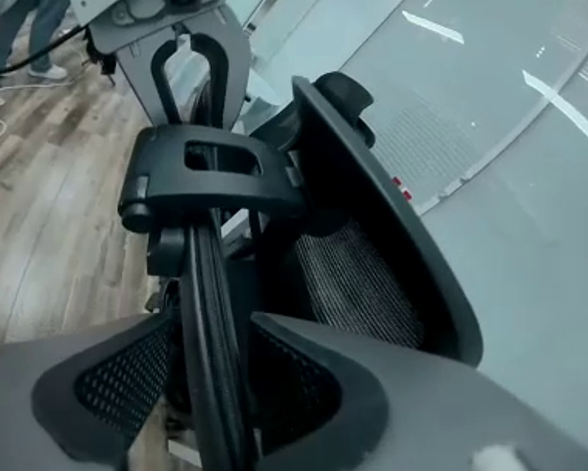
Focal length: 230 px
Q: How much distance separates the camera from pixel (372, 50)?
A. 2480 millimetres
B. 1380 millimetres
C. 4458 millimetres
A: B.
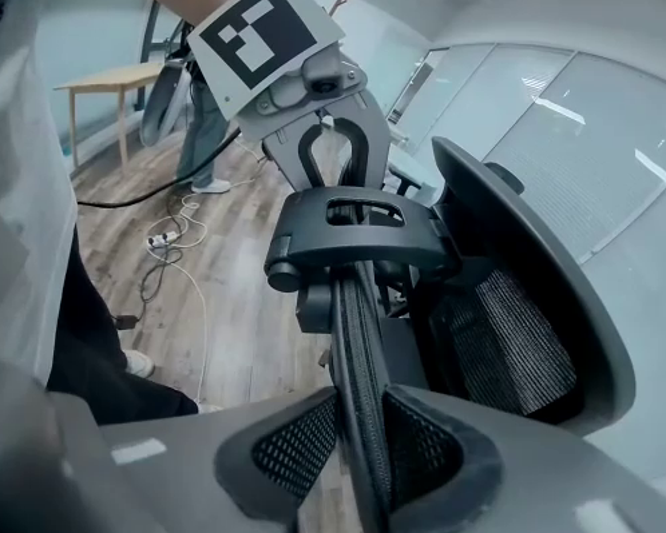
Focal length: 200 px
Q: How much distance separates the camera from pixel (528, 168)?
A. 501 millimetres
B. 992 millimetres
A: B.
